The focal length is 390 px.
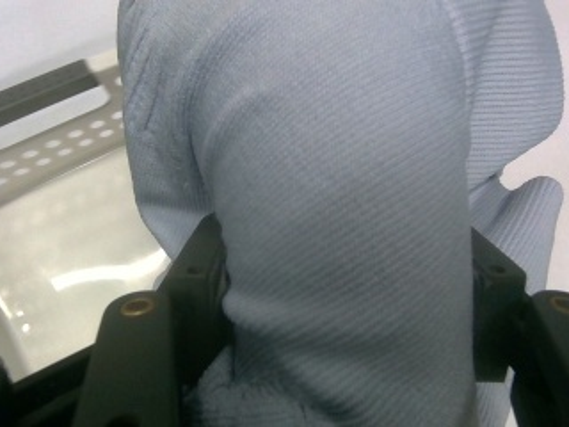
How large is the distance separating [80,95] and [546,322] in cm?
26.2

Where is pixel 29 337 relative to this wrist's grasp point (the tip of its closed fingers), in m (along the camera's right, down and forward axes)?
(-0.184, 0.076, 0.148)

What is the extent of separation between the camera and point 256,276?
0.243 feet

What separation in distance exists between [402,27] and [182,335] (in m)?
0.071

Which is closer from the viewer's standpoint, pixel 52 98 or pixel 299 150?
pixel 299 150

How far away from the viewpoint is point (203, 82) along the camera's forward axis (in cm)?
7.9

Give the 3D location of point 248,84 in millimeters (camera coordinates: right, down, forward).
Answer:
(-7, -24, 73)

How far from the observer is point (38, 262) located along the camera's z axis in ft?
0.882

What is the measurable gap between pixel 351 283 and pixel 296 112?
0.104 ft

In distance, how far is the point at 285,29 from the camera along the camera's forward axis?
0.072m

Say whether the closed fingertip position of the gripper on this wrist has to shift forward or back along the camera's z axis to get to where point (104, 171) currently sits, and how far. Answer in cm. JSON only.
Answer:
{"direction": "forward", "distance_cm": 16.9}

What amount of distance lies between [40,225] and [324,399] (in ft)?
0.896

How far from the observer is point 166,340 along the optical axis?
0.061 metres

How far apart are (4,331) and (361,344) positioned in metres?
0.278

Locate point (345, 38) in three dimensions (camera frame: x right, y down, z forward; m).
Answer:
(0.011, -0.032, 0.070)

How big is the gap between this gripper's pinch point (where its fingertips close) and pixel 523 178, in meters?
0.290

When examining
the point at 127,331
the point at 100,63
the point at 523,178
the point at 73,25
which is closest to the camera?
the point at 127,331

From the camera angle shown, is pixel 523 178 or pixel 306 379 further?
pixel 523 178

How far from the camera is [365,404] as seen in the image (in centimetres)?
6.6

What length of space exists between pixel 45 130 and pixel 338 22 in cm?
22.4

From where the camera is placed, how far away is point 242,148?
0.074 meters

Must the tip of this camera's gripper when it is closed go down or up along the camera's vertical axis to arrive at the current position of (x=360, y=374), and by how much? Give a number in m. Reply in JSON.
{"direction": "down", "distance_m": 0.020}

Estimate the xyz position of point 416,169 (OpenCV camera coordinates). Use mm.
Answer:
(23, -8, 67)

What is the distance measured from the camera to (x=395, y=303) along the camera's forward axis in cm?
6.6

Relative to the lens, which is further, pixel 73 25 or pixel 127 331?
pixel 73 25

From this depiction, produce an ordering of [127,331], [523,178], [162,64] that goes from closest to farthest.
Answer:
[127,331], [162,64], [523,178]

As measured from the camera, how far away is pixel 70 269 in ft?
0.889
